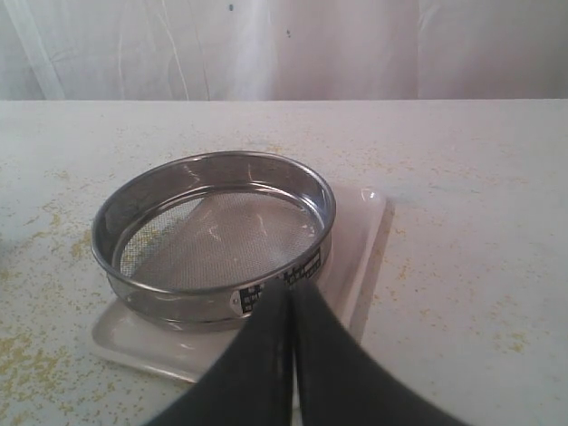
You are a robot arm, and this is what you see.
Which one is farther, camera-wise: the sieve near [210, 302] or the tray near [359, 231]?
=> The tray.
What is the distance between the camera and the surface at [180, 270] in centimeters?
=> 40.5 cm.
Quick one: depth of the surface at [83, 216] in centimeters?
=> 50.4 cm.
How far off is the surface at [274, 315] from whoever took this picture in centimeters?
=> 9.6 cm.
